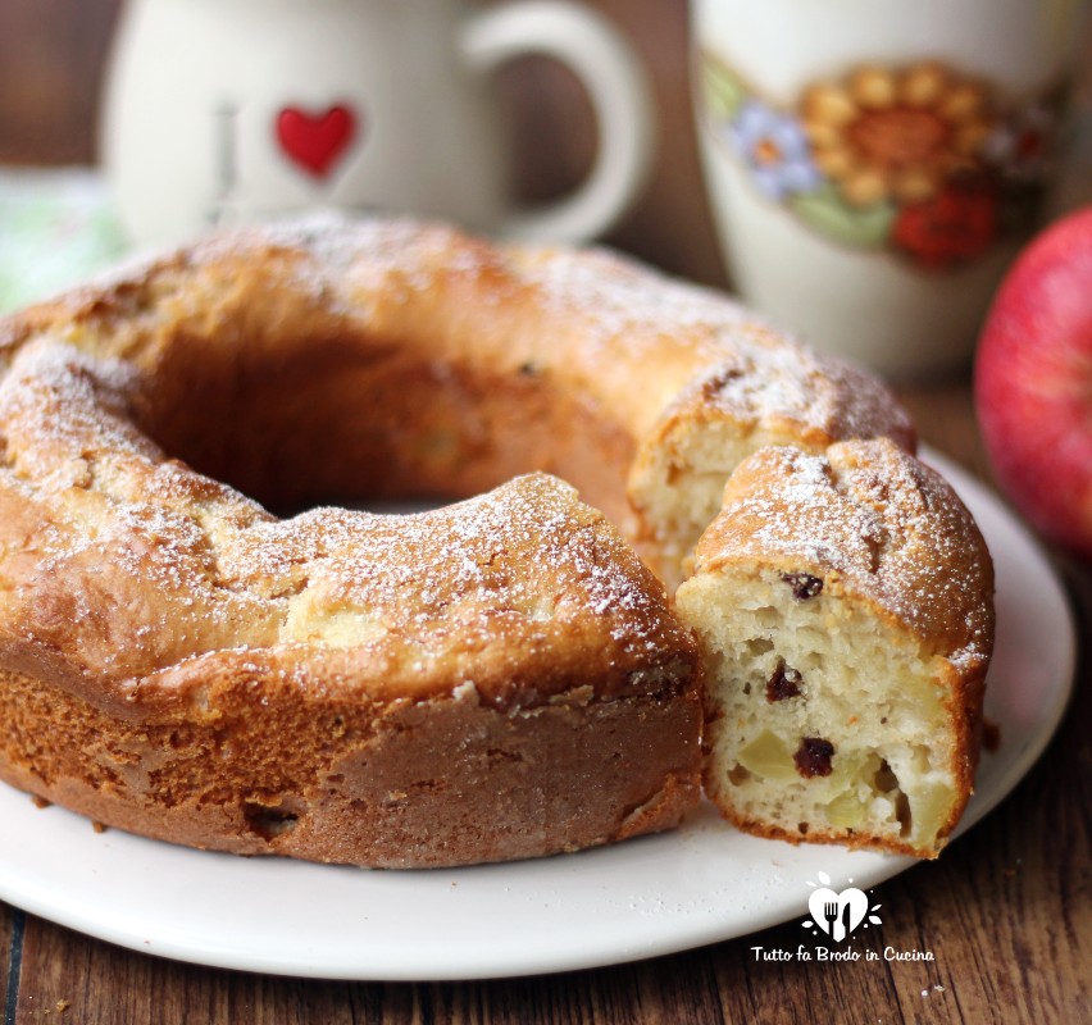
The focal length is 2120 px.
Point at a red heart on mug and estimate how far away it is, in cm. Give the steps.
Pixel: (315, 137)
Edge pixels: (277, 137), (355, 133)
Size in pixels = sqrt((355 - 277)^2 + (137 - 133)^2) = 78 px
Physical size: about 2.1 cm
Depth = focal length * physical size / size in pixels = 2120 * 2.1 / 78 = 57.1 cm
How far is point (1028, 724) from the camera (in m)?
0.450
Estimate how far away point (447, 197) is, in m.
0.590
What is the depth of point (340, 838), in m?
0.415
